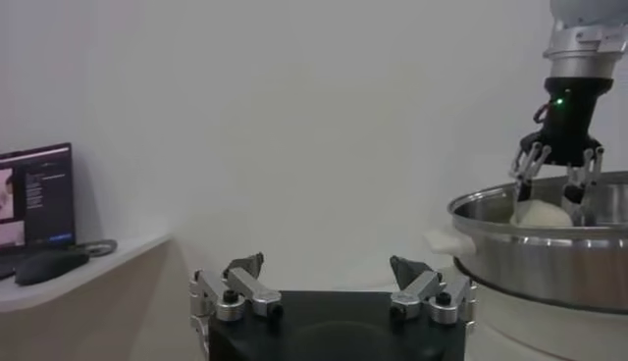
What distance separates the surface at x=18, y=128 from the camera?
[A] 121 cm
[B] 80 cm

[B] 80 cm

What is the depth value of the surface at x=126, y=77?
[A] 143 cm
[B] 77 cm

[B] 77 cm

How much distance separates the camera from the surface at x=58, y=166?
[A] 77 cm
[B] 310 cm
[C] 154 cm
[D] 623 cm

[A] 77 cm

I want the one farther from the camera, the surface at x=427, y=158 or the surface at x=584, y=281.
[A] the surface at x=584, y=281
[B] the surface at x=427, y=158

[B] the surface at x=427, y=158

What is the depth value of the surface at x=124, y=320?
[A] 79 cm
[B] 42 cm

[A] 79 cm

